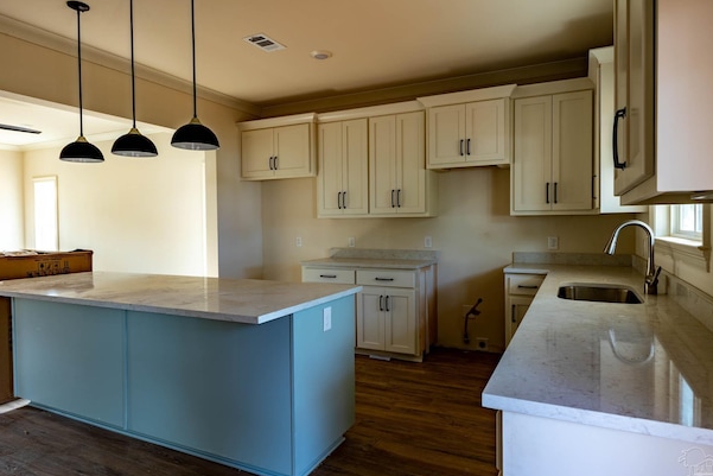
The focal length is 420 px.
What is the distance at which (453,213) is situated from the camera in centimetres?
415

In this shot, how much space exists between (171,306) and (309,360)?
2.33ft

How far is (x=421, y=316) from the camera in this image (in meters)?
3.88

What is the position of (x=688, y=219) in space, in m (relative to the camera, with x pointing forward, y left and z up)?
(2.28, -1.85, 0.11)

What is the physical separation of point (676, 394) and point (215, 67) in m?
3.89

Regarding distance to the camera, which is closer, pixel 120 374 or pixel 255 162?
pixel 120 374

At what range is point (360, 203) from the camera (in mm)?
4243

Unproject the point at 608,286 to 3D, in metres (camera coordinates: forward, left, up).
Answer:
(2.53, -1.54, -0.30)

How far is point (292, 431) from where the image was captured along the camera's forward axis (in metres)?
2.01

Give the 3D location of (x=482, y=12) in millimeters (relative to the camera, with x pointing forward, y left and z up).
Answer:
(2770, -845, 1512)

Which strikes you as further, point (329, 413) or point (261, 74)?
point (261, 74)

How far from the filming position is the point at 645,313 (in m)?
1.73

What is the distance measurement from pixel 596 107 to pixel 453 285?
199cm

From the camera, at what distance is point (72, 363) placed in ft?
8.78

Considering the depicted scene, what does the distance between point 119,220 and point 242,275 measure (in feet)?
9.49

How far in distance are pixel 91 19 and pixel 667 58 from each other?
3.36 meters

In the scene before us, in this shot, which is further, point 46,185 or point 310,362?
point 46,185

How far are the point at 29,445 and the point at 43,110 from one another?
4.10 meters

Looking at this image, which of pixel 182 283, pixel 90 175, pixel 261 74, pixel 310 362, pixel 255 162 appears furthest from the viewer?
pixel 90 175

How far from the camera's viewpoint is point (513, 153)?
3547 mm

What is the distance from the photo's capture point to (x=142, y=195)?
6.25 meters

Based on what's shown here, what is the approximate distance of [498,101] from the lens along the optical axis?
351 cm

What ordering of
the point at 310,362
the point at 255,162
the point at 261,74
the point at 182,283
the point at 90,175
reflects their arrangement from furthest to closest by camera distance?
1. the point at 90,175
2. the point at 255,162
3. the point at 261,74
4. the point at 182,283
5. the point at 310,362
